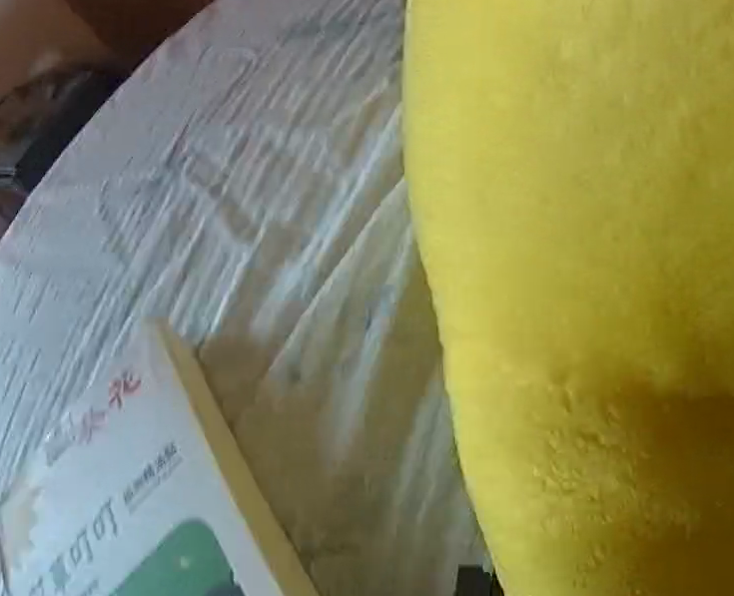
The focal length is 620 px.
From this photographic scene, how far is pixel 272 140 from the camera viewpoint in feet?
0.726

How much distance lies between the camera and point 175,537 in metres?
0.143

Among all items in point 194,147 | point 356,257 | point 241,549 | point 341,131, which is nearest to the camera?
point 241,549

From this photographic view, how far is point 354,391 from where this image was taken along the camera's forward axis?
0.145 meters

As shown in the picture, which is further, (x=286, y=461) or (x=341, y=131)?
(x=341, y=131)

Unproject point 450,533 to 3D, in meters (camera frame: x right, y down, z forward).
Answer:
(0.016, 0.047, 0.116)

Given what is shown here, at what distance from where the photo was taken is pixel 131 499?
15.7cm

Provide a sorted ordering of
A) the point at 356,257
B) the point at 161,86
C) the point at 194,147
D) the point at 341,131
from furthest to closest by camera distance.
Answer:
the point at 161,86
the point at 194,147
the point at 341,131
the point at 356,257

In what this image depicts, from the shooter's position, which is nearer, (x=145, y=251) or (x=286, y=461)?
(x=286, y=461)

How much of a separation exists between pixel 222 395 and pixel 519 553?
122 millimetres

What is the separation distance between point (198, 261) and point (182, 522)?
0.091 m

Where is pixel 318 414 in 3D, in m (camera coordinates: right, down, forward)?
(-0.012, 0.028, 0.146)

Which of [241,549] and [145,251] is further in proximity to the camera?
[145,251]

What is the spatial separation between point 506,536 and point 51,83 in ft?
1.941

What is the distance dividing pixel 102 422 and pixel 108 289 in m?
0.067

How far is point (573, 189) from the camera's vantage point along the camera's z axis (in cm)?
5.0

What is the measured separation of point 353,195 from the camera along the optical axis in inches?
7.03

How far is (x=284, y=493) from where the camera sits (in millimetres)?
140

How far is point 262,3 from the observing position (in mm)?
311

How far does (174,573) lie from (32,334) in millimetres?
160

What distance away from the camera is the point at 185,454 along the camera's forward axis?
154 millimetres

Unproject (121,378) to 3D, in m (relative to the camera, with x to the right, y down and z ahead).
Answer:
(-0.078, 0.022, 0.183)

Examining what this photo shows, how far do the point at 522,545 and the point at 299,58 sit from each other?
237 millimetres
